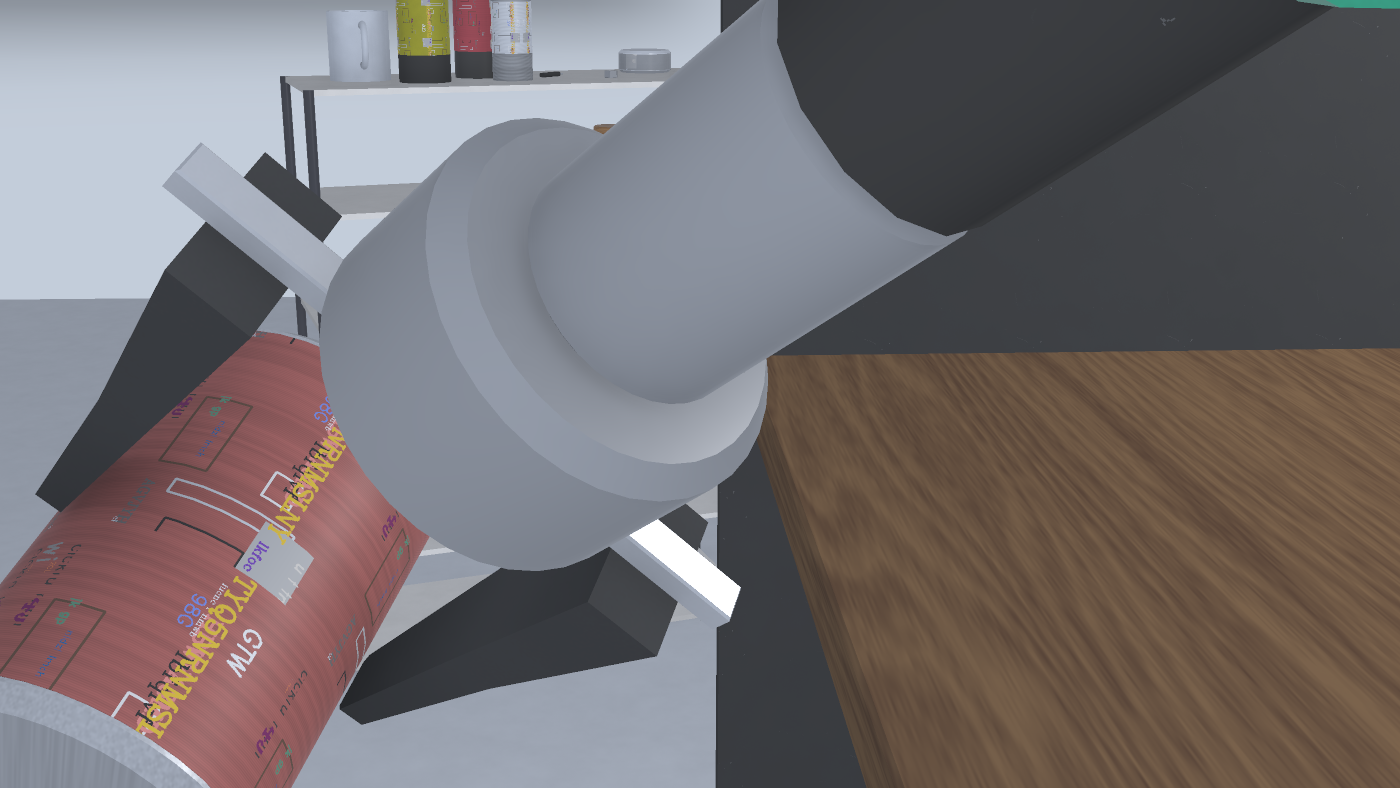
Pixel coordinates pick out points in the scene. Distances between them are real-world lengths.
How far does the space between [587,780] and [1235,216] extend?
1.32 metres

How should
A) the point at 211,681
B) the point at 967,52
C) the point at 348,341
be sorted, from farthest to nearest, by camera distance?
the point at 211,681
the point at 348,341
the point at 967,52

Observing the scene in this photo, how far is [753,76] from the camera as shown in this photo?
19.1cm

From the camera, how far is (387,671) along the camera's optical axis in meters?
0.33

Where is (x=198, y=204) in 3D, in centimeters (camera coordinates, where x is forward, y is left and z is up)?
(24.8, 8.2, 3.1)

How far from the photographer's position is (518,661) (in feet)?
0.97

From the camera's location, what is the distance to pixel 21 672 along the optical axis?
28.3 cm

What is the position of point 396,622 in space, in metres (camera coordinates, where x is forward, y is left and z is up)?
(2.484, 0.496, -0.374)

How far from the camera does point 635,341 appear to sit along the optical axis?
0.711ft

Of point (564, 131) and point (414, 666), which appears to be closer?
point (564, 131)

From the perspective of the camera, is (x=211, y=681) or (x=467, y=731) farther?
(x=467, y=731)

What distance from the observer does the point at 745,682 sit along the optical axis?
1.03 meters

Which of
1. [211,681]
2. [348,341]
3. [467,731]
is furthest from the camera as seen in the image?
[467,731]

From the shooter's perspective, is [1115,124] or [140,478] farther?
[140,478]

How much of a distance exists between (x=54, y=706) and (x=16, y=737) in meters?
0.01

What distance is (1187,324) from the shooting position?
98.0 cm

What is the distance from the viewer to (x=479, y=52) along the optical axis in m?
2.30

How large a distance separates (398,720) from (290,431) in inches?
76.16

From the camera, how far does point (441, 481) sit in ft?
0.76

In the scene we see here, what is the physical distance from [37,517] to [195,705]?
115.93 inches

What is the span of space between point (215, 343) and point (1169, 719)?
33.1 centimetres

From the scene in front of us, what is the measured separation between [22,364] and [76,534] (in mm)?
4166

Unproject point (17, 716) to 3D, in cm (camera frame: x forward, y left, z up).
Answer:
(28.1, 12.6, -6.0)
